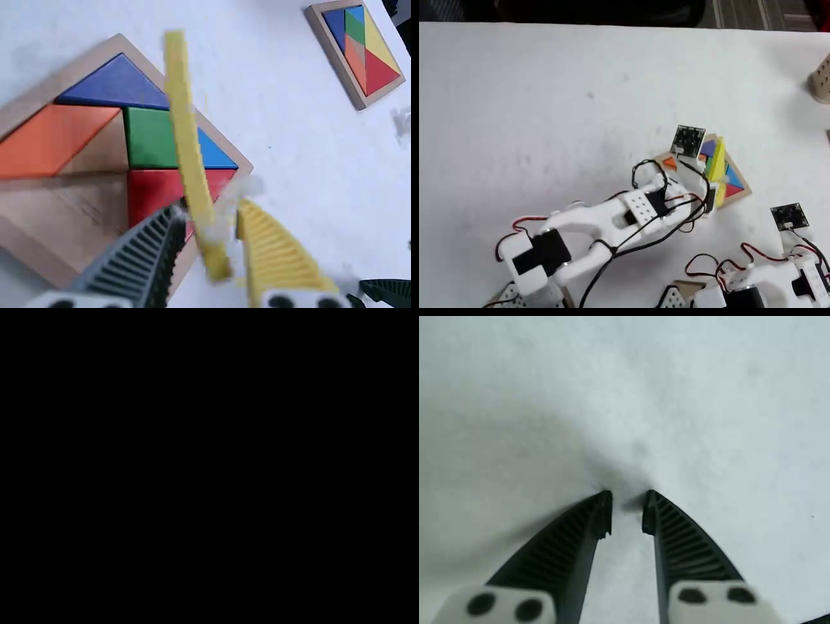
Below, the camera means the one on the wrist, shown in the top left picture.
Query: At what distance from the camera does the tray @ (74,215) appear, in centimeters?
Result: Close to 14.4 cm.
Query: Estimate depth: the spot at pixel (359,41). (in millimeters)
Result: The depth is 316 mm.
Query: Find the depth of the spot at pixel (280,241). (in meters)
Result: Depth: 0.102 m.
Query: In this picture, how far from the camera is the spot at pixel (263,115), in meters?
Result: 0.230 m, roughly.
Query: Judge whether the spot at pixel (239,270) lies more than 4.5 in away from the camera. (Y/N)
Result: Y
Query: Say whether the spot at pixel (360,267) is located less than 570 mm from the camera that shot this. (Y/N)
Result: Y
